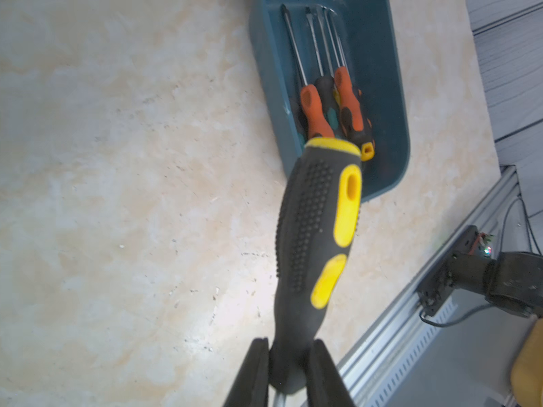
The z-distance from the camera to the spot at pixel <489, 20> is 17.9 inches.
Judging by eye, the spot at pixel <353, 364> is 13.4 inches from the camera.
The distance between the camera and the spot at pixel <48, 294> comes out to 7.9 inches.
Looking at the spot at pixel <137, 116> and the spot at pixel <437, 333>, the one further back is the spot at pixel <437, 333>.
